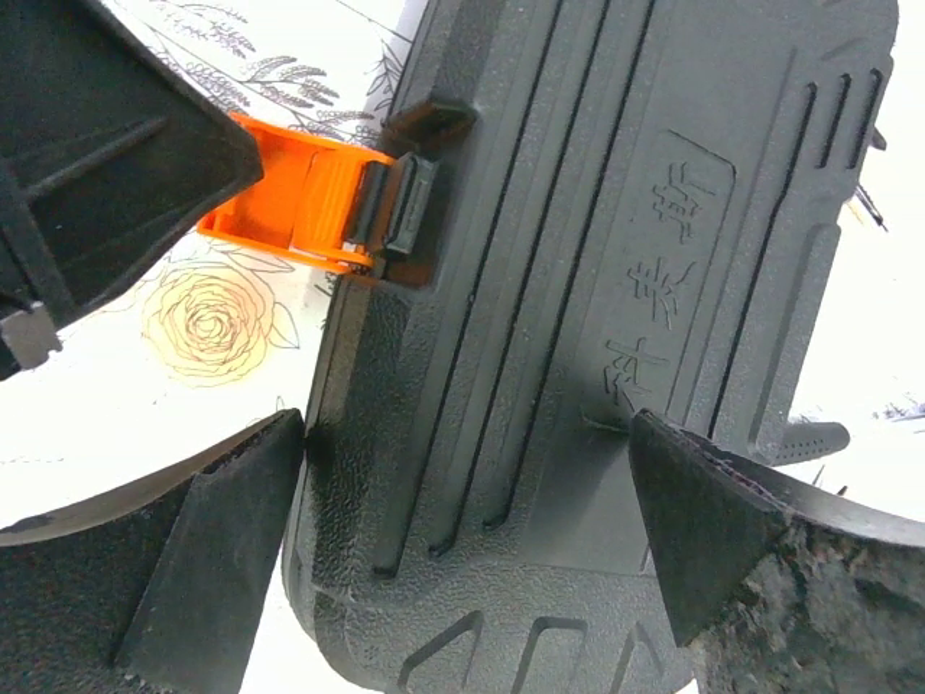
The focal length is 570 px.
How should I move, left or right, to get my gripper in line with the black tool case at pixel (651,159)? right
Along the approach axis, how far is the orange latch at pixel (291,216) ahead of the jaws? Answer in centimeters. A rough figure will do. 5
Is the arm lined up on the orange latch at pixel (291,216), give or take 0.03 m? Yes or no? no
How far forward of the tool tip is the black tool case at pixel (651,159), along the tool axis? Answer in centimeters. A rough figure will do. 5
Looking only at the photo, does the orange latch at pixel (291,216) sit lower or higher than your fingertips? higher
